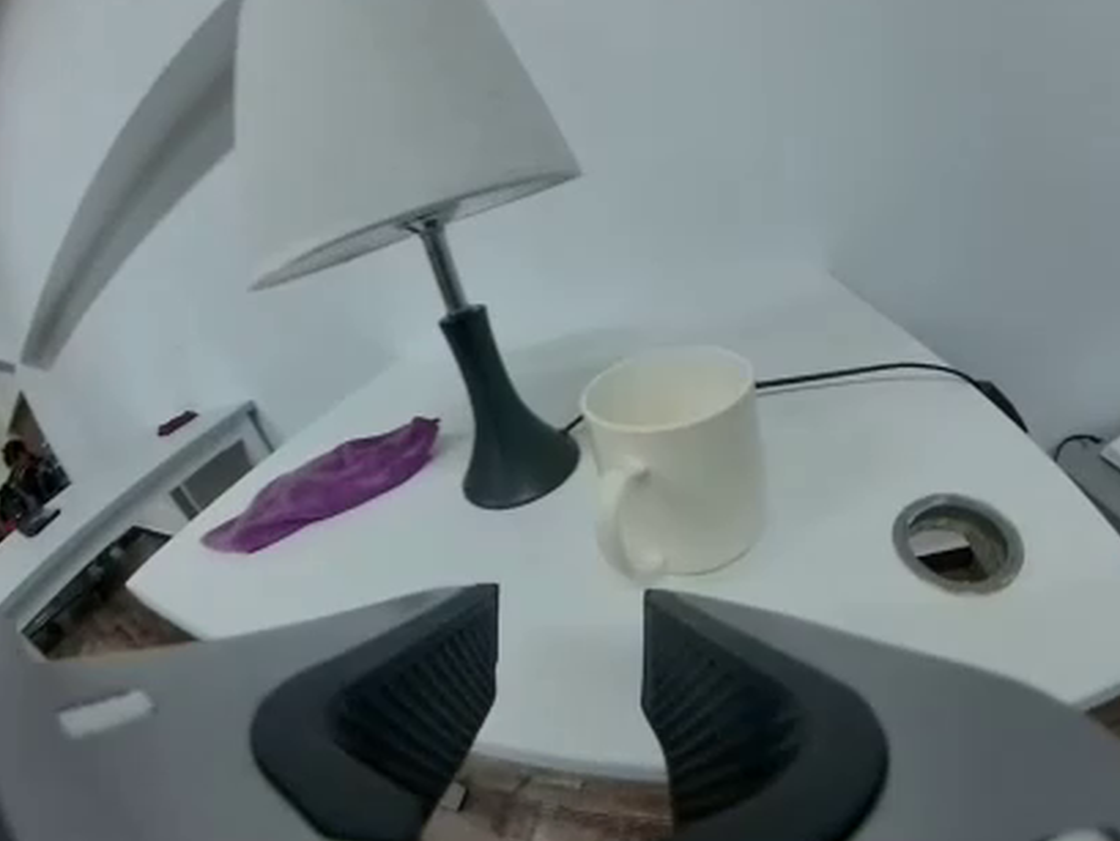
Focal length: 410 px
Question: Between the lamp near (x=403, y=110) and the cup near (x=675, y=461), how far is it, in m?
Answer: Roughly 0.190 meters

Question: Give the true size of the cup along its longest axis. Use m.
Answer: Roughly 0.116 meters

